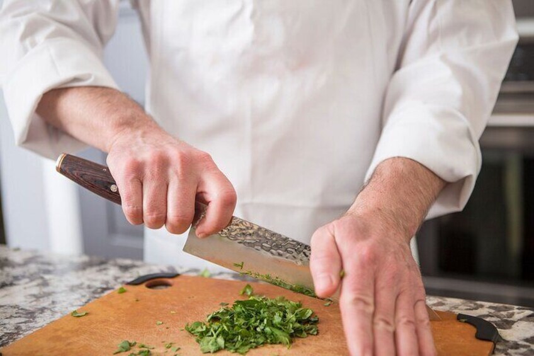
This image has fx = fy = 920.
Q: How far back from the lens is the chopped herb at (254, 324) in metres? Round it. Use a full sentence.
A: The camera is separated from the chopped herb at (254, 324) by 0.71 metres.
Q: Give me the width of the knife, please. [metres] Round it. Use a full sentence.
A: Measured across, the knife comes to 0.04 metres.
Q: Held next to each other, which is bigger, the chopped herb at (254, 324) or the knife? Use a full sentence.
A: Physically, out of the knife and the chopped herb at (254, 324), the larger is the knife.
Q: Kindly provide the distance between the knife at (223, 244) and the chopped herb at (254, 324). [metres] Round it. Use a full sentence.
A: The knife at (223, 244) and the chopped herb at (254, 324) sit about 0.08 metres from each other.
